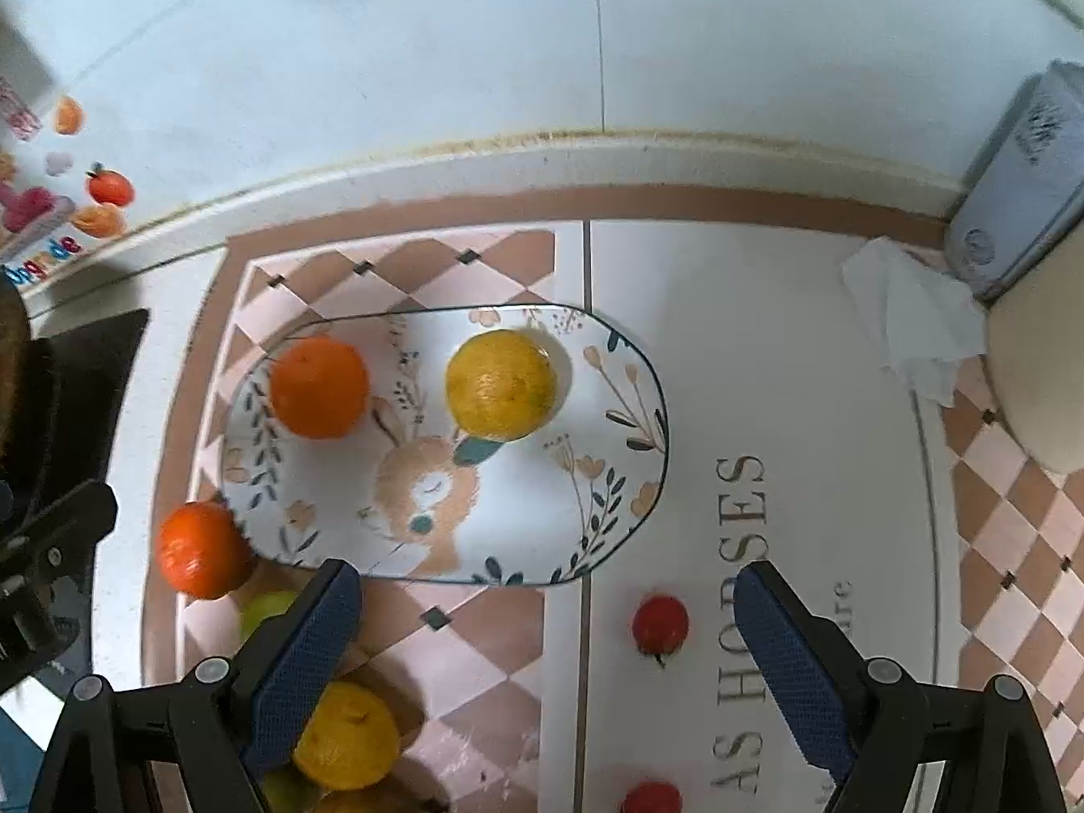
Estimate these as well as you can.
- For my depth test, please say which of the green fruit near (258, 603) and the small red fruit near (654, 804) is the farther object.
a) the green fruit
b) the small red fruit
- a) the green fruit
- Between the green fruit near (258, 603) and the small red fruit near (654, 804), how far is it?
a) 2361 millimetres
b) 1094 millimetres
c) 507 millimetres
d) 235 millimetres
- d) 235 millimetres
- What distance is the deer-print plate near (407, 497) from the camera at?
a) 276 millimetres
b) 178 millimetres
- a) 276 millimetres
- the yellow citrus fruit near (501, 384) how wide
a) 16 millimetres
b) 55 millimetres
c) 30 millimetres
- b) 55 millimetres
